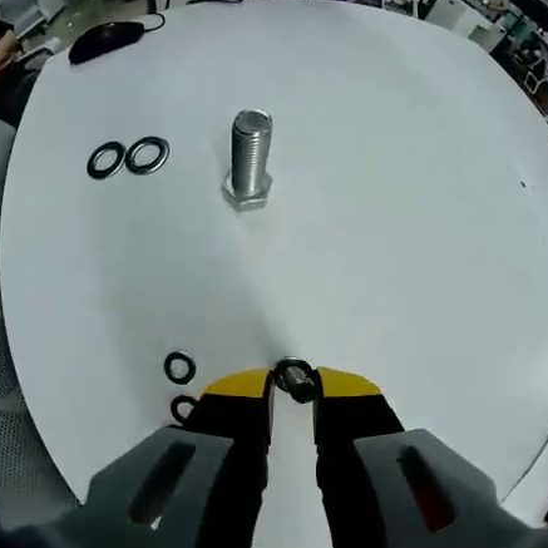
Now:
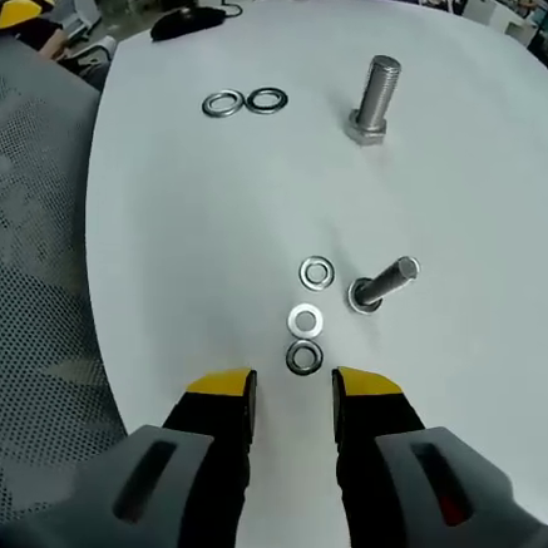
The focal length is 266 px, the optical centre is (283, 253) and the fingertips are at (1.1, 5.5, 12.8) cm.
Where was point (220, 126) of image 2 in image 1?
[99, 190]
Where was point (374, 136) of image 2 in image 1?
[252, 202]
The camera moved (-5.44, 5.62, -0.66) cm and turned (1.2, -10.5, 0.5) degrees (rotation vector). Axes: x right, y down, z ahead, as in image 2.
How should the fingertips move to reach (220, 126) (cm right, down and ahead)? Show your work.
Match in image 1: (99, 190)
Lens distortion: noticeable, but triangulation still works here
Without the rotation = (99, 190) rotated by (-1.2, 10.5, -0.5) degrees = (164, 203)
Shift in y = 203 − 126 = 77 px
Pixels from centre = 203 − 253 = -50 px
Depth = (focal length × move down − pixels from centre × move ahead) / shift = (266 × 5.62 − (-50) × (-0.66)) / 77 = (1494.92 − 33) / 77 = 1461.92 / 77 = 19.0 cm
Right of the camera ≈ -5.0 cm
Down from the camera ≈ -10.2 cm
From the fingertips = (right, down, depth) − fingertips = (-5.0, -10.2, 19.0) − (1.1, 5.5, 12.8) = (-6.1, -15.7, 6.2) cm
Between the fingers? no
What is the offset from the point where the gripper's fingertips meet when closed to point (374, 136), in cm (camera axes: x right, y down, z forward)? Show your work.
Match in image 1: (252, 202)
Lens distortion: too large to triangulate
Estimated depth ≈ 16.9 cm
Right of the camera ≈ 6.5 cm
Down from the camera ≈ -8.4 cm
From the fingertips = (right, down, depth) − fingertips = (6.5, -8.4, 16.9) − (1.1, 5.5, 12.8) = (5.4, -13.9, 4.1) cm
Between the fingers? no
